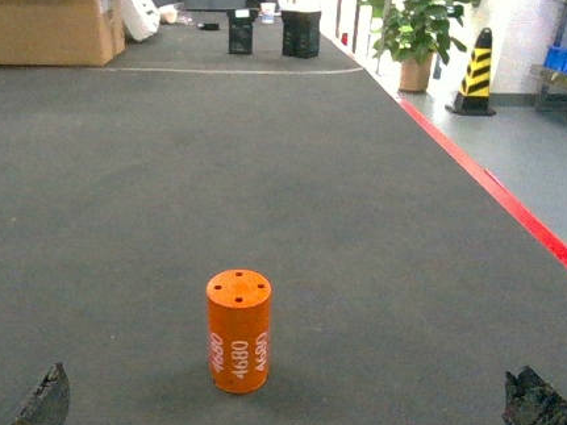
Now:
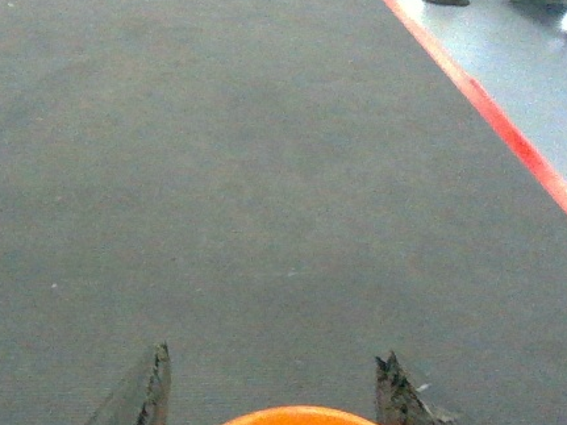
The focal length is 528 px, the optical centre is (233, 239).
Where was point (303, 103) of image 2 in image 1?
[330, 192]
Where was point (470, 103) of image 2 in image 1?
[484, 189]
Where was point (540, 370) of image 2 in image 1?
hidden
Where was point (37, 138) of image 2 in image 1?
[99, 223]
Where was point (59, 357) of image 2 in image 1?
[117, 391]
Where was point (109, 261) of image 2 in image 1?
[160, 317]
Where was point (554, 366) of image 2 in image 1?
hidden
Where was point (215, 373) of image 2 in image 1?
[250, 405]
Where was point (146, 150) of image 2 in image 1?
[192, 232]
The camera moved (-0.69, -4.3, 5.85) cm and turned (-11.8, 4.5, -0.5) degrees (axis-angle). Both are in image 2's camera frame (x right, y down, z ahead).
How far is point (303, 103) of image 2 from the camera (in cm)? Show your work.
Same point in image 1: (330, 192)
Lens distortion: small
Without the rotation = (330, 192) rotated by (11.8, -4.5, 0.5) degrees = (291, 81)
Shift in y = 81 − 103 = -22 px
Pixels from centre = 81 − 239 = -158 px
Depth = (focal length × move down − pixels from centre × move ahead) ÷ shift = (528 × (-4.3) − (-158) × 5.85) ÷ (-22) = (-2270.4 − (-924.3)) ÷ (-22) = -1346.1 ÷ (-22) = 61.2 cm
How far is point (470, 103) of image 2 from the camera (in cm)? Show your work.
Same point in image 1: (484, 189)
Lens distortion: small
Without the rotation = (484, 189) rotated by (11.8, -4.5, 0.5) degrees = (445, 81)
Shift in x = 445 − 470 = -25 px
Pixels from centre = 445 − 233 = 212 px
Depth = (focal length × move right − pixels from centre × move ahead) ÷ shift = (528 × (-0.69) − 212 × 5.85) ÷ (-25) = (-364.32 − 1240.2) ÷ (-25) = -1604.52 ÷ (-25) = 64.2 cm
